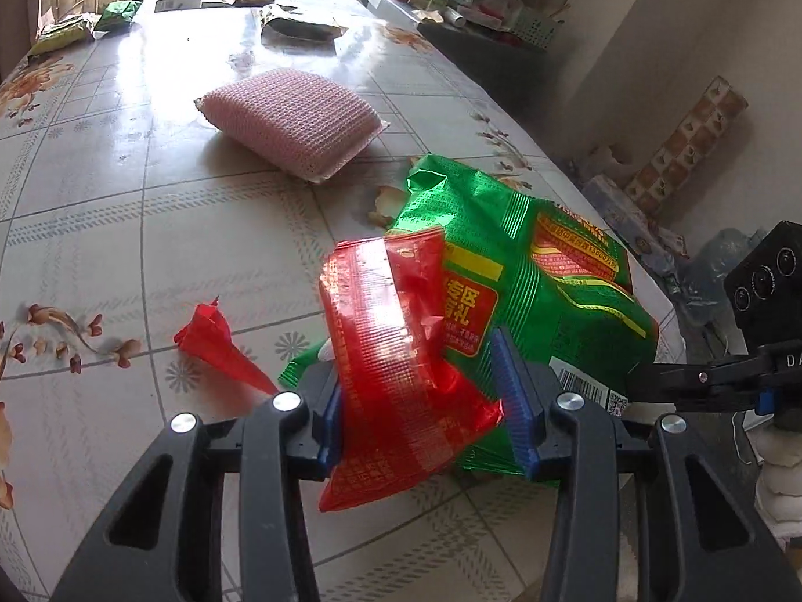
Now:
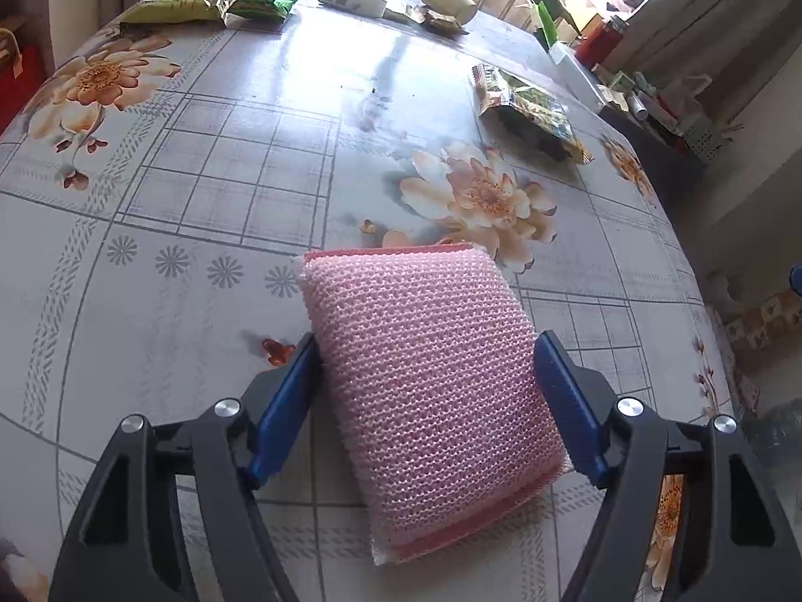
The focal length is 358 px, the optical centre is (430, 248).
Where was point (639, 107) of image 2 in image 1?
[455, 16]
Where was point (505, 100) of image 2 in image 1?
[274, 15]
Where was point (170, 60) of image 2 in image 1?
[66, 63]
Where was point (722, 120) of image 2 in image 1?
[551, 7]
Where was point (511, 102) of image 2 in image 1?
[279, 15]
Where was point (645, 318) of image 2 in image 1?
[403, 101]
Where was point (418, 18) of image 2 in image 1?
[231, 1]
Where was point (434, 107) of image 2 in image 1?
[227, 36]
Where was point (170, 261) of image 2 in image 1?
[81, 125]
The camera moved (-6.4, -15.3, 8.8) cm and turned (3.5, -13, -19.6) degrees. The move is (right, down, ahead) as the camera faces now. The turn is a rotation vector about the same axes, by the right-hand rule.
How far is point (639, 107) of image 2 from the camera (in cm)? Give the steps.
In image 1: (455, 16)
Lens distortion: too large to triangulate
Depth by eye ≈ 75.5 cm
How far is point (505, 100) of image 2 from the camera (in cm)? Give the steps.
In image 1: (274, 15)
Lens distortion: too large to triangulate
Depth by eye ≈ 25.7 cm
